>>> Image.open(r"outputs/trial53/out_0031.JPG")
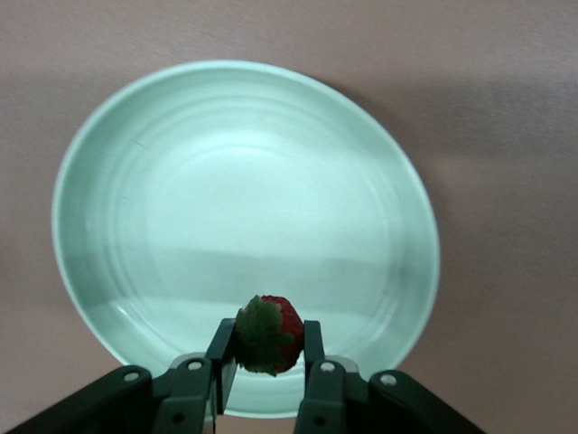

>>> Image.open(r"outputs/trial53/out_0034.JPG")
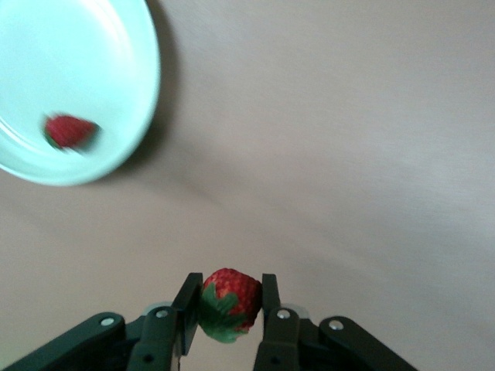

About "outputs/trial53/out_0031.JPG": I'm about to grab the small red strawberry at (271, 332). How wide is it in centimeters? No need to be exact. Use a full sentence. In reality, the small red strawberry at (271, 332) is 3 centimetres wide.
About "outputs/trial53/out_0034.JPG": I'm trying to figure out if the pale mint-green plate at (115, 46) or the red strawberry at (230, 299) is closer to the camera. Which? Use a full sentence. For the pale mint-green plate at (115, 46) versus the red strawberry at (230, 299), closer to the camera is the red strawberry.
